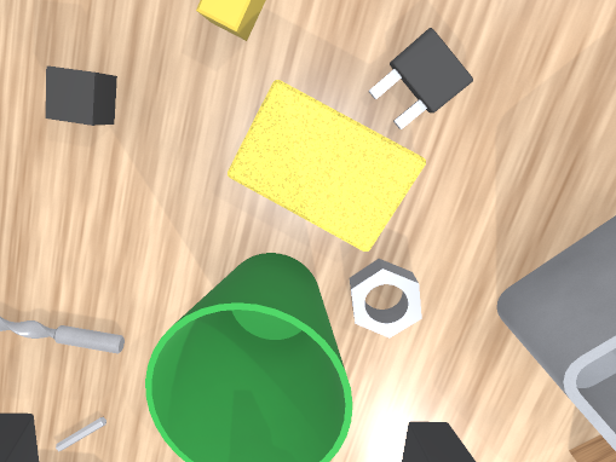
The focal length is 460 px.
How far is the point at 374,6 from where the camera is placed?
26.4 cm

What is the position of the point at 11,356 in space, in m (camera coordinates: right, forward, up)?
(-0.228, 0.326, -0.097)

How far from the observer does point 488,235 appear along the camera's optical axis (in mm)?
294

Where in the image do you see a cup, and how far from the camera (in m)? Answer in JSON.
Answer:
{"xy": [253, 379], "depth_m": 0.272}

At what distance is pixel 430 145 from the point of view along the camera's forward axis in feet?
0.92

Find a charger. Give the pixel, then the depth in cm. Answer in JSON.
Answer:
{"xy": [425, 75], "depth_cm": 25.9}

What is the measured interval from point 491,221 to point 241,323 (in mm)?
167

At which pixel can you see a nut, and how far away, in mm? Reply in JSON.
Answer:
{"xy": [387, 316], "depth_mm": 297}

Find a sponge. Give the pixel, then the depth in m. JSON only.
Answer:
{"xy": [324, 166], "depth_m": 0.254}

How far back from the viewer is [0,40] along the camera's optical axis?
0.27m

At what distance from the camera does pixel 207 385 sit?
246mm

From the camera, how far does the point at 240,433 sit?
232 millimetres

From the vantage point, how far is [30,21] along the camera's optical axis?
267 millimetres

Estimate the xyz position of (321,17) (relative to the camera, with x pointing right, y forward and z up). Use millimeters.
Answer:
(6, 265, 120)

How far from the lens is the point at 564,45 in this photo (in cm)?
26.8
